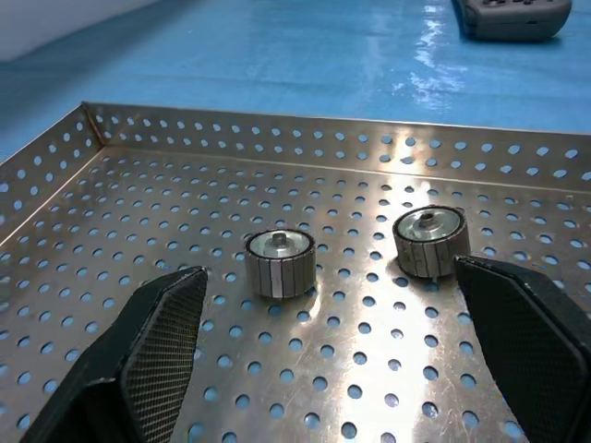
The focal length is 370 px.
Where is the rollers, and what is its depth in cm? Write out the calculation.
Position in the image: (280, 262)
Opposite edges: (246, 263), (315, 263)
Size in pixels = 315 − 246 = 69 px
Real size ≈ 4.0 cm
Distance = focal length × real size ÷ size in pixels = 370 × 4.0 ÷ 69 = 21.4 cm
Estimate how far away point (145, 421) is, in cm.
6.4
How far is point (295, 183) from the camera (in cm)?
28.2
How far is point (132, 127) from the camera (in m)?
0.32
